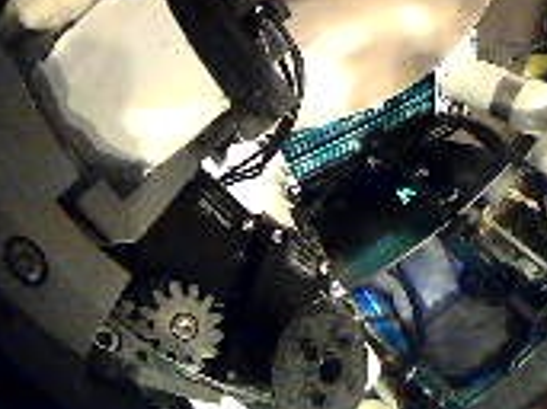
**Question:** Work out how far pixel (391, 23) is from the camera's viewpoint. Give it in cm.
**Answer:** 21 cm

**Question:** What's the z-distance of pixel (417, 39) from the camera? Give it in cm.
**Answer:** 23 cm

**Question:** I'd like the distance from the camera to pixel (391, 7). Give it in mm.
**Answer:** 190 mm

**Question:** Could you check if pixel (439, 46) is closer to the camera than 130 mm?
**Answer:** No

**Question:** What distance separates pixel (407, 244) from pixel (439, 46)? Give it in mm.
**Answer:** 301 mm

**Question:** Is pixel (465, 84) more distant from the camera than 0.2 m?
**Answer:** Yes

